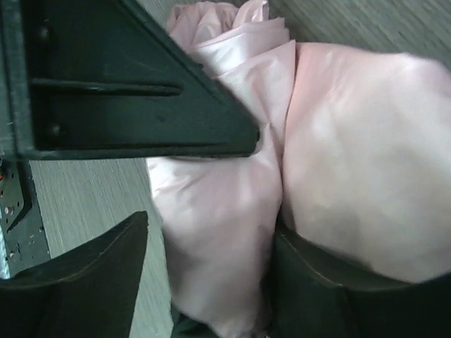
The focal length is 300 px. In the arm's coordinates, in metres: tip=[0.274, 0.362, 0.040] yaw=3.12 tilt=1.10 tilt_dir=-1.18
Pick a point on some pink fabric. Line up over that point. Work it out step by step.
Pink fabric: pixel (359, 153)
Where the gripper would land: (203, 220)
Gap right in the image ≈ 0.072 m
Gap up in the image ≈ 0.025 m
Image right, in the arm's axes = (cos(yaw), sin(yaw)) = (cos(3.12), sin(3.12)) = (-1.000, 0.022)
Image up, in the arm's axes = (-sin(yaw), cos(yaw)) = (-0.022, -1.000)
Move = gap right * image right + gap up * image up = 0.072 * (-1.000, 0.022) + 0.025 * (-0.022, -1.000) = (-0.073, -0.023) m
New position = tip + move = (0.274, 0.362) + (-0.073, -0.023) = (0.201, 0.339) m
Distance to move = sqrt((-0.073)^2 + (-0.023)^2) = 0.077 m
Lined up before the move (within 0.02 m)? 0.077 >= 0.02, so no
